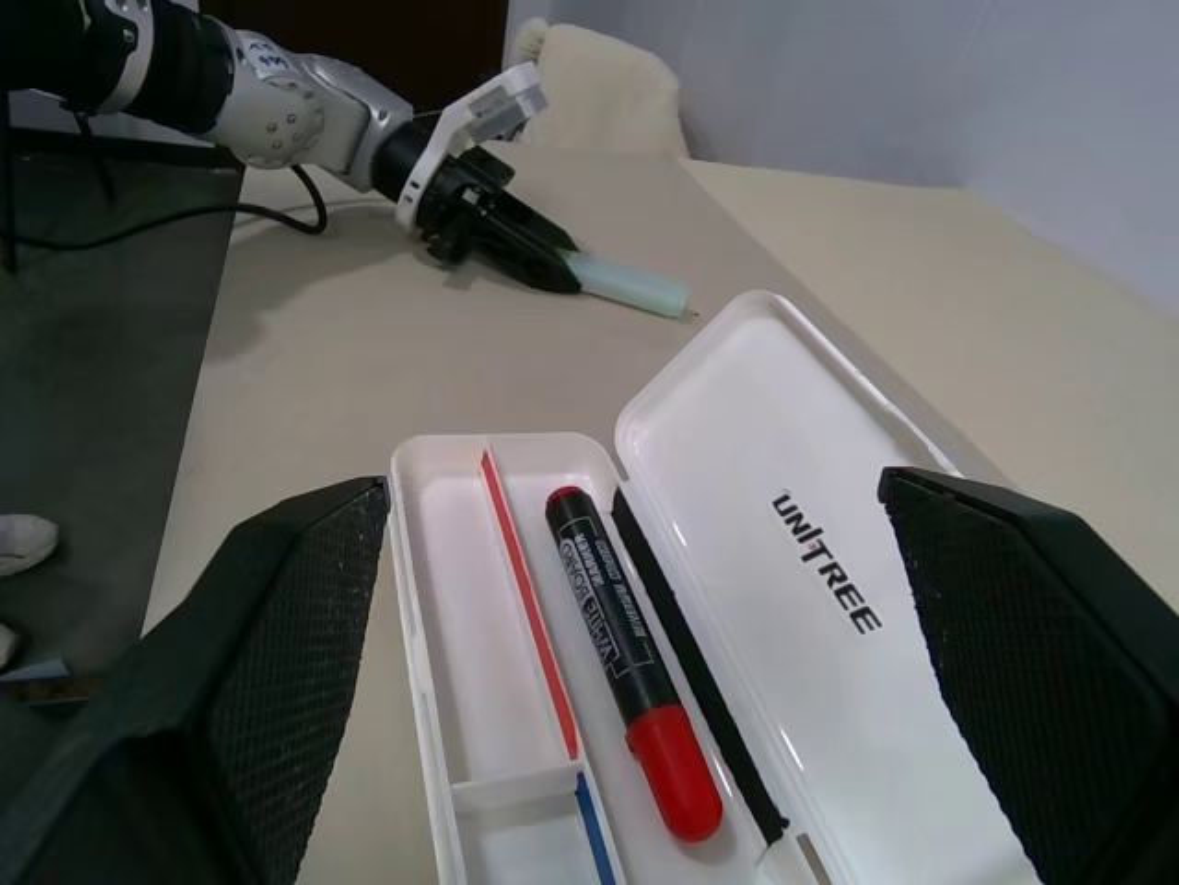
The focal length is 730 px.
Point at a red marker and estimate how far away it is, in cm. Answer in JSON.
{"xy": [660, 738], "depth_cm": 21.3}
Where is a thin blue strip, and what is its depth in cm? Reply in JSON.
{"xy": [583, 788], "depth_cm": 20.9}
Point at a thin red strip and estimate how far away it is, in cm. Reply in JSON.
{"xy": [559, 696], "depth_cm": 22.3}
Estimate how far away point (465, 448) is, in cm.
29.2
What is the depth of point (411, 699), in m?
0.23
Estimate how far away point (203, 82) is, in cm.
34.6
